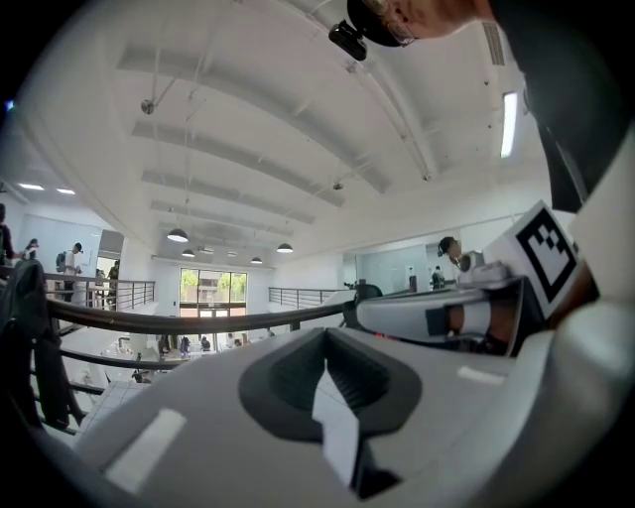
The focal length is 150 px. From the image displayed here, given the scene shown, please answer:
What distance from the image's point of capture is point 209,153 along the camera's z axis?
209.3cm

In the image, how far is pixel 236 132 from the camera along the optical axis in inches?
77.32

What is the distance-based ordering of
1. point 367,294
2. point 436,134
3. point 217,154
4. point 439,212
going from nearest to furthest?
point 367,294, point 436,134, point 217,154, point 439,212

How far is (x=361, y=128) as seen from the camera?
1.98 m

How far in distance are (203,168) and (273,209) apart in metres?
2.21

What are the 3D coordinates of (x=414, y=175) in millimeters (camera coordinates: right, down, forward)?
(2166, -1836, 2917)

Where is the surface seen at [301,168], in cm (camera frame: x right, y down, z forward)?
(-44.1, -191.1, 304.9)

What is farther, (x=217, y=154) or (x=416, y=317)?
(x=217, y=154)

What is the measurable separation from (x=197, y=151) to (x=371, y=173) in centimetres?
361.4

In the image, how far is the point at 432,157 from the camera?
6.993ft

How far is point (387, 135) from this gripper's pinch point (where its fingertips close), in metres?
3.06

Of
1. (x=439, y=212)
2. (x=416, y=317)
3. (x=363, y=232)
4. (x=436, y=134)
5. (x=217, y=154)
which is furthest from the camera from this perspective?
(x=363, y=232)

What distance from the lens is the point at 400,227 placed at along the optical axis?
325.3 centimetres

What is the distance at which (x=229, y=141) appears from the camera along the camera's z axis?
2.12 m

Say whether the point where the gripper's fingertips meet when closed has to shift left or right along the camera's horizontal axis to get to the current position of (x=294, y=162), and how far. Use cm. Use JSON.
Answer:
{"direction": "left", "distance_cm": 57.5}

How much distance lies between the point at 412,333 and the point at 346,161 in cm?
312.6

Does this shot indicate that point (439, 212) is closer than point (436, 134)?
No

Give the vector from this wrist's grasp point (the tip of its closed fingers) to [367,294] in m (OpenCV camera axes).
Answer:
(0.360, 0.266, 1.023)

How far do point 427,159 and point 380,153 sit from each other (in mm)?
908

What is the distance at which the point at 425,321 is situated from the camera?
8.0 cm

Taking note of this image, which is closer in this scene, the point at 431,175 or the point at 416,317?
the point at 416,317

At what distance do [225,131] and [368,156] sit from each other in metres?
2.67

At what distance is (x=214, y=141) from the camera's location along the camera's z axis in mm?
2040

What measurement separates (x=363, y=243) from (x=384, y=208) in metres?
1.05

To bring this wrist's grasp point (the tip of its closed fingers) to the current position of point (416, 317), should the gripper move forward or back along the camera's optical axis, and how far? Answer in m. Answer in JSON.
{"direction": "back", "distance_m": 0.025}

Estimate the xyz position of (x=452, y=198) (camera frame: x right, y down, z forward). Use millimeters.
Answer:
(2734, -1143, 2406)

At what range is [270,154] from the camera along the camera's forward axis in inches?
102.00
